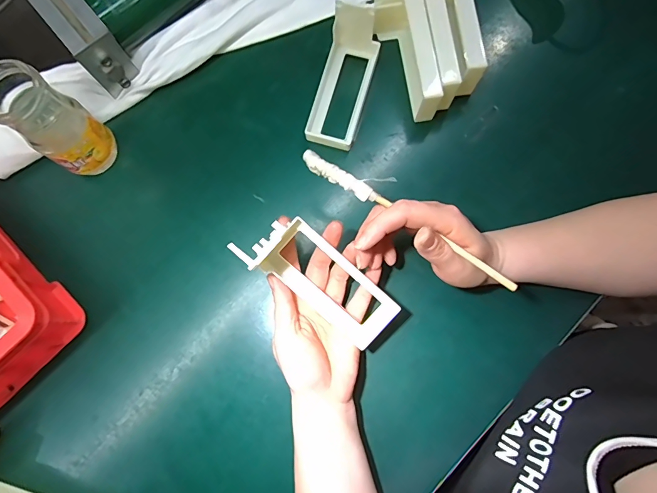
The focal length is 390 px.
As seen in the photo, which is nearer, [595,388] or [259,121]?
[595,388]

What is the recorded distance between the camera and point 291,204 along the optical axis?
16.38 inches

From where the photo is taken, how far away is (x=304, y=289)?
0.35 m

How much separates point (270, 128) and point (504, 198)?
0.27 meters

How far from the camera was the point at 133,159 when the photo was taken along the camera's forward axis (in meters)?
0.44

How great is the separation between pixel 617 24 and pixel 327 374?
1.756ft

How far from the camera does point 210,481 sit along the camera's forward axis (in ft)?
1.18

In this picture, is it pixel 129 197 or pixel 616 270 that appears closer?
pixel 616 270

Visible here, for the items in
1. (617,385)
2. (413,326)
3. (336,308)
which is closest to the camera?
(617,385)

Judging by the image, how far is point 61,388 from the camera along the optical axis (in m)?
0.38

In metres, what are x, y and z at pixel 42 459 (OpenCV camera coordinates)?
(-0.274, 0.203, 0.366)

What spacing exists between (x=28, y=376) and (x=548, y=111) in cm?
62.5

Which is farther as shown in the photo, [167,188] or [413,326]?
[167,188]

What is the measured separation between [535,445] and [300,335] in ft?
0.61

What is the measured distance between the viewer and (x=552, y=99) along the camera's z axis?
0.46 metres

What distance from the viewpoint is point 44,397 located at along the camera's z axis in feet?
1.23

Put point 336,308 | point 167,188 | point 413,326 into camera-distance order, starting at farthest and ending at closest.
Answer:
point 167,188 → point 413,326 → point 336,308

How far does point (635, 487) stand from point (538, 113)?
372 millimetres

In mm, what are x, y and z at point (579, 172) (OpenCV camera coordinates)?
(278, -82, 439)

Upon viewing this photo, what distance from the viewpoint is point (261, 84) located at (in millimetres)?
448

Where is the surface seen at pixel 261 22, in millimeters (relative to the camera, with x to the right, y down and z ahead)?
(-79, -259, 449)

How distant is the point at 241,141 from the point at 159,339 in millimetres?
230

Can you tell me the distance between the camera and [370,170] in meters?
0.43
